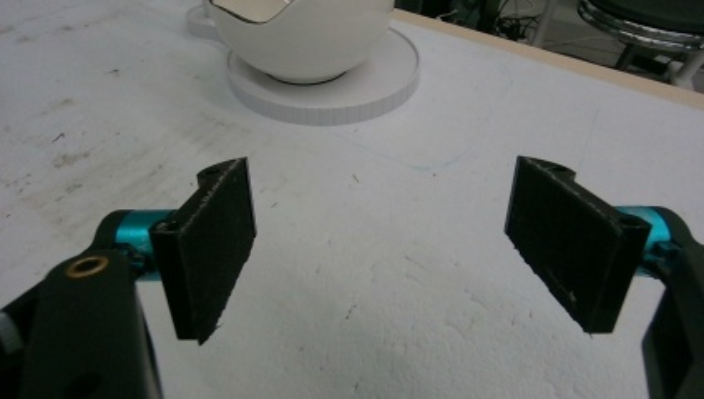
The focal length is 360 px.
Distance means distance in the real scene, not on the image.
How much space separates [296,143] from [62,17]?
34.4cm

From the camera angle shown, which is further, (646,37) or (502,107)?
(646,37)

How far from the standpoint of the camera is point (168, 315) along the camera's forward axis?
0.558ft

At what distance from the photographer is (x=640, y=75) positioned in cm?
156.3

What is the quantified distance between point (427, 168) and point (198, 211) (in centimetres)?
18.3

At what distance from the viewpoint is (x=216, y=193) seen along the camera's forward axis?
0.09 m

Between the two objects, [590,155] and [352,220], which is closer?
[352,220]

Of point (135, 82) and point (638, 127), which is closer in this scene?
point (638, 127)

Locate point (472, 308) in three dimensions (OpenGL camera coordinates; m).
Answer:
(0.059, -0.053, -0.175)

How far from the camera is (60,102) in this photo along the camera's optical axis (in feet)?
0.93

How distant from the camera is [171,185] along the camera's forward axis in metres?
0.23

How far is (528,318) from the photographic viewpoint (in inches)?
6.79

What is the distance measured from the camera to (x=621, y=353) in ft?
0.53

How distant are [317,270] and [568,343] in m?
0.12

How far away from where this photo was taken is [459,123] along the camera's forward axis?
0.27 metres

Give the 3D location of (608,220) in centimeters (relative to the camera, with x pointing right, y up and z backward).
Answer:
(5.3, -0.4, -7.3)

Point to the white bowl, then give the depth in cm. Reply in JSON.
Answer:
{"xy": [303, 39], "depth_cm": 23.0}
